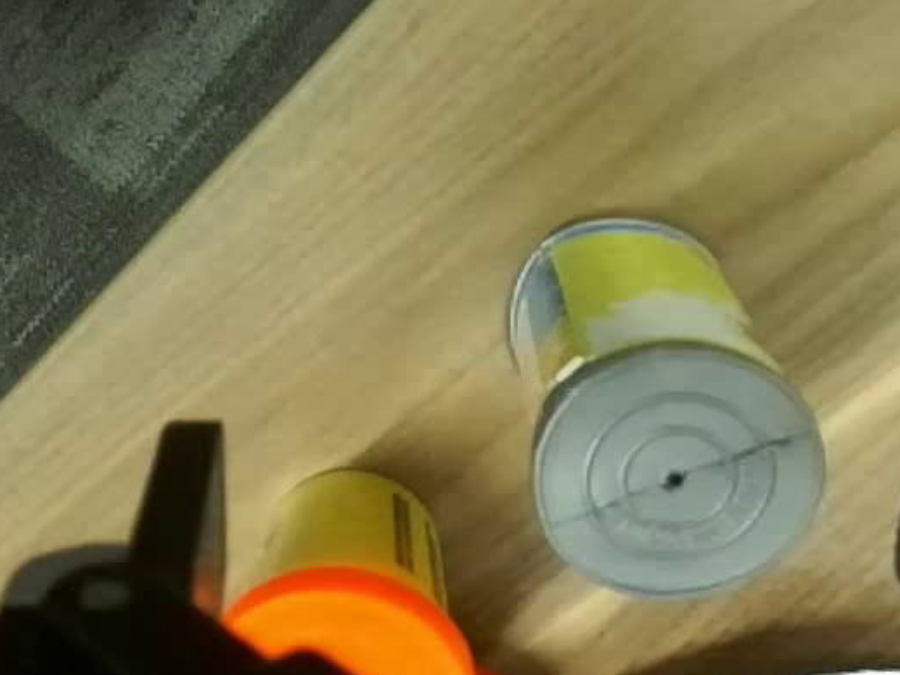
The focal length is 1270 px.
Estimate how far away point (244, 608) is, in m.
0.23
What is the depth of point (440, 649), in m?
0.23
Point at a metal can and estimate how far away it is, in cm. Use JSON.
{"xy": [674, 443], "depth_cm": 19.6}
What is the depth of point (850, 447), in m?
0.26
